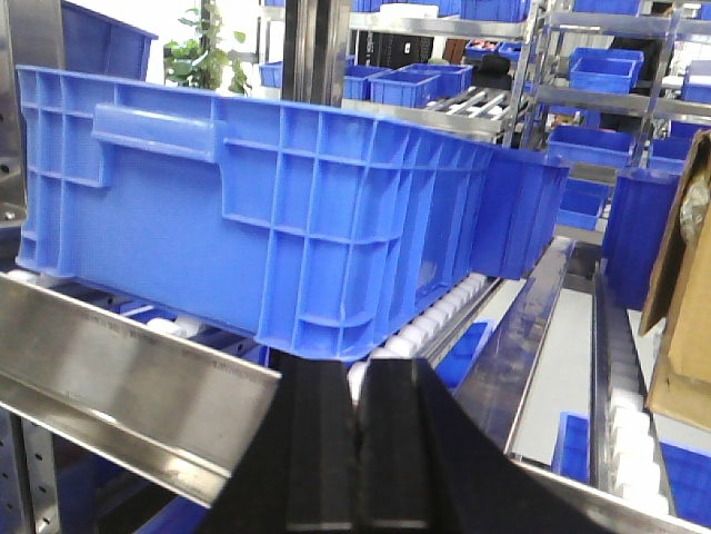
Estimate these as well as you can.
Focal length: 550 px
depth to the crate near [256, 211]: 38 cm
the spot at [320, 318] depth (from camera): 38 cm
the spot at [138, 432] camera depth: 37 cm
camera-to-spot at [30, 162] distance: 48 cm
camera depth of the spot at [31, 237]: 47 cm
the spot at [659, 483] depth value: 32 cm
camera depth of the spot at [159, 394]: 35 cm
